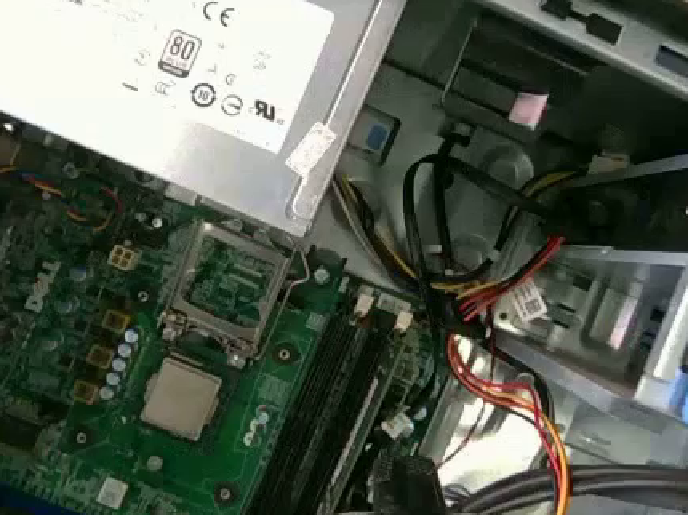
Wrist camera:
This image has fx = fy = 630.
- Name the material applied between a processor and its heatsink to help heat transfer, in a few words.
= Thermal paste
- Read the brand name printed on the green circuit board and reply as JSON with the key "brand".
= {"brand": "DELL"}
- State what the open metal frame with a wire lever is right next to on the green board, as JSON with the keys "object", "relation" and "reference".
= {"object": "open metal frame", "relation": "next to", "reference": "square metal-topped processor"}
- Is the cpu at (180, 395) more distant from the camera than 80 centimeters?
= no
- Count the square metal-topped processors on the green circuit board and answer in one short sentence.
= There is one square metal-topped processor.
